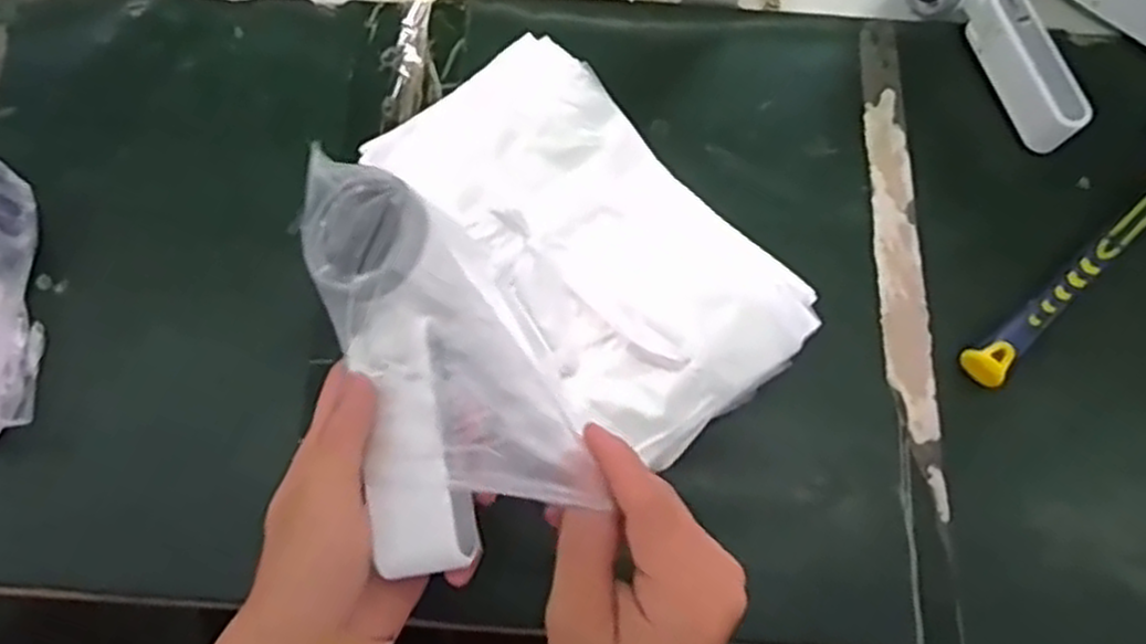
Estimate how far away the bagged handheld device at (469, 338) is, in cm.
35.0
